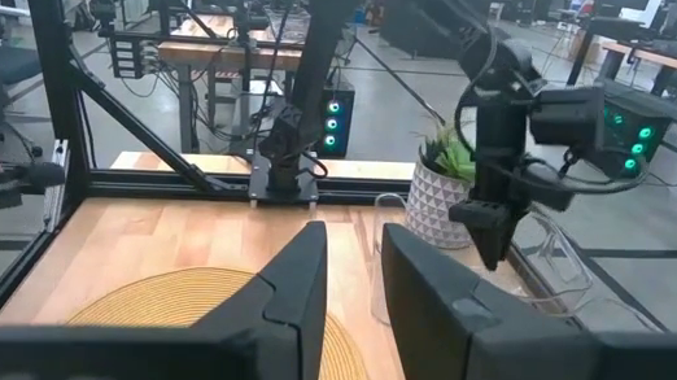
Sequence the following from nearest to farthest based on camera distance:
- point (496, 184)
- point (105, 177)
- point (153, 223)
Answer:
point (496, 184) → point (153, 223) → point (105, 177)

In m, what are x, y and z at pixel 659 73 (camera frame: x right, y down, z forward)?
(2.501, -0.914, 3.378)

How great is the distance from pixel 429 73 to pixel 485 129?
193.71 inches

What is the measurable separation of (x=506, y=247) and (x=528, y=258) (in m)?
0.167

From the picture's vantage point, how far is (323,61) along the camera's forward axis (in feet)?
2.071

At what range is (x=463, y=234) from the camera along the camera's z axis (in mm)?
697

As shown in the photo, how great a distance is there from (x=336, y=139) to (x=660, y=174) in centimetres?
253.3

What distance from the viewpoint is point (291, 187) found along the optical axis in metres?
0.760

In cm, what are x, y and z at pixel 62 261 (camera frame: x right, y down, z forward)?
(-39.1, 10.1, 56.8)

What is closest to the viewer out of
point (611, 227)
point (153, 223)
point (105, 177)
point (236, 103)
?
point (153, 223)

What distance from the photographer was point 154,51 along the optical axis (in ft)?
5.985

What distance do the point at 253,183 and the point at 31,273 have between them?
362 mm

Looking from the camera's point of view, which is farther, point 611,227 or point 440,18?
point 611,227

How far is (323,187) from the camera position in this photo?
0.817 meters

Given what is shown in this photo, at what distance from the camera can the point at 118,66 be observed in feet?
6.044

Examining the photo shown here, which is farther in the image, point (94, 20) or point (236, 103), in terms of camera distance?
point (236, 103)

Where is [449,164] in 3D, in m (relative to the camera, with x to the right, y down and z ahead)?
(0.171, -0.041, 0.661)

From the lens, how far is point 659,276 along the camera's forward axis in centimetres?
221.2

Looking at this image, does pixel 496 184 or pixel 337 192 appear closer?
pixel 496 184

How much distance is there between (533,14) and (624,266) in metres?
4.363

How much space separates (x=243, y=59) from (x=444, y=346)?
183.9cm

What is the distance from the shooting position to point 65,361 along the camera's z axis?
0.032 meters

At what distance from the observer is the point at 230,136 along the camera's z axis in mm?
2326
